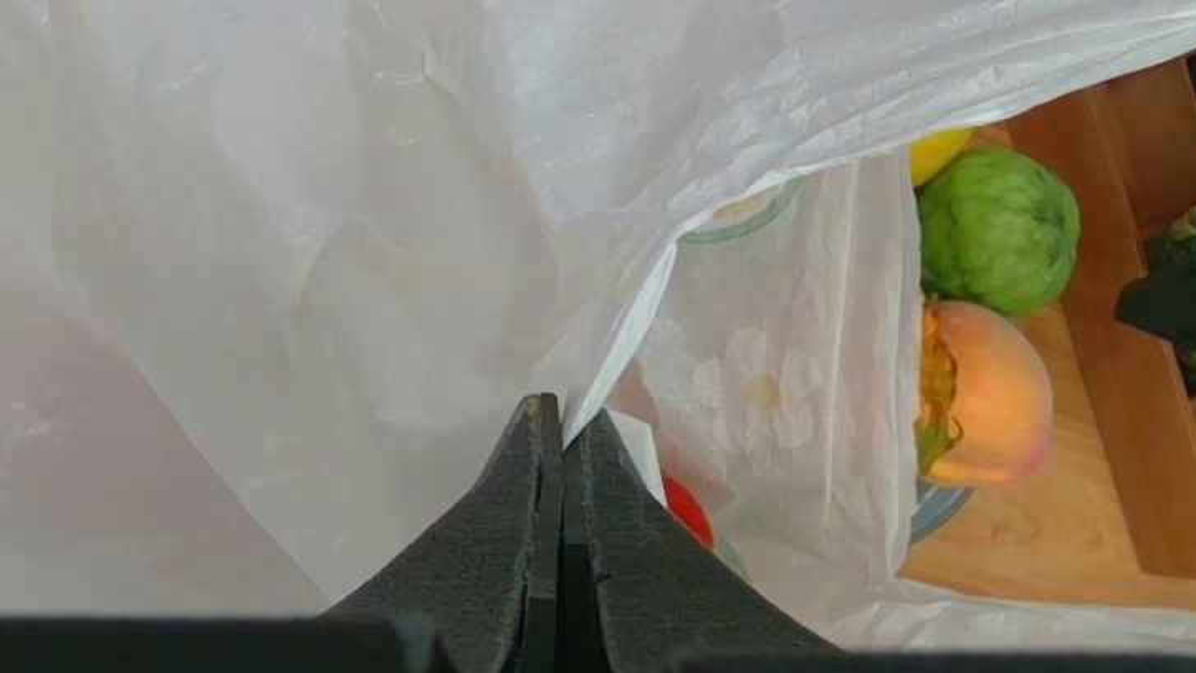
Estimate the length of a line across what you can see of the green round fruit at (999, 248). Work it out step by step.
Physical size ≈ 6.8 cm
Edge pixels: (999, 147), (999, 311)
Apparent size = 311 - 147 = 164 px
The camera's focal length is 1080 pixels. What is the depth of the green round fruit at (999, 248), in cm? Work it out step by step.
Depth = focal length * physical size / apparent size = 1080 * 6.8 / 164 = 44.8 cm
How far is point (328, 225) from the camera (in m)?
0.194
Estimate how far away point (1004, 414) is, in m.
0.409
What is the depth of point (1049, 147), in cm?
54.1
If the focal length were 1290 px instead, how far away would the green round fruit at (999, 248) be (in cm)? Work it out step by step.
Depth = focal length * physical size / apparent size = 1290 * 6.8 / 164 = 53.5 cm
